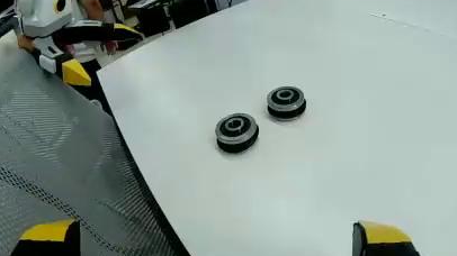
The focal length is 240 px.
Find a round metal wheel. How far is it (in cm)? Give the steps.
Pixel: (238, 130)
Edges: (215, 133), (258, 133)
Size in pixels = 258 - 215 = 43 px
Physical size ≈ 4.3 cm
Distance from the camera = focal length * physical size / size in pixels = 240 * 4.3 / 43 = 24.0 cm
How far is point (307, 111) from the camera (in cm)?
25.1
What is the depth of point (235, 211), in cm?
18.2
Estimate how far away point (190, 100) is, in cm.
34.6
